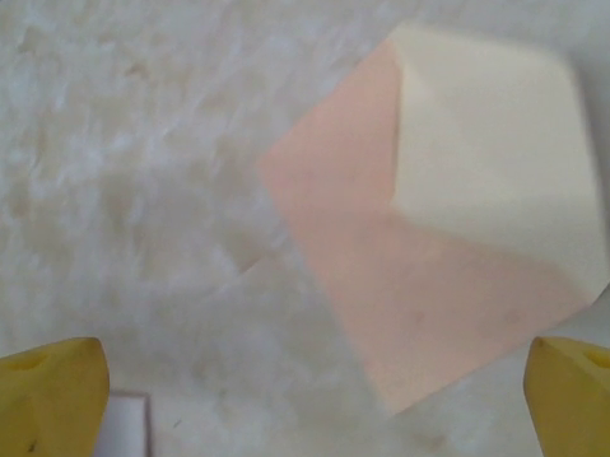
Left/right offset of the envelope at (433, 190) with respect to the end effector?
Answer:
right by 0.060m
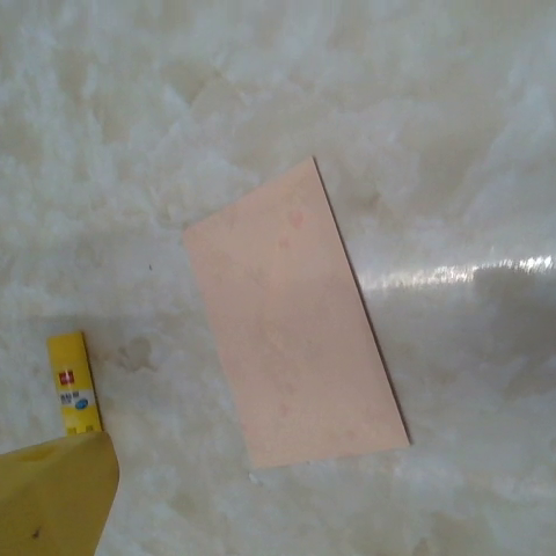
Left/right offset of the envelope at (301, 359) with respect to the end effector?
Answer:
left by 0.020m
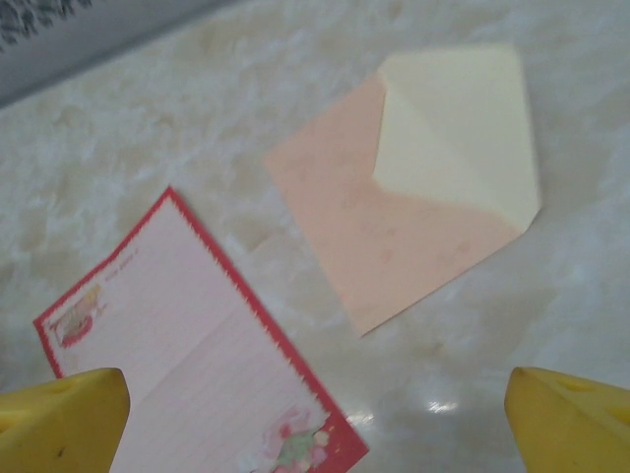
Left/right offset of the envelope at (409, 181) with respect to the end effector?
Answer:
right by 0.062m
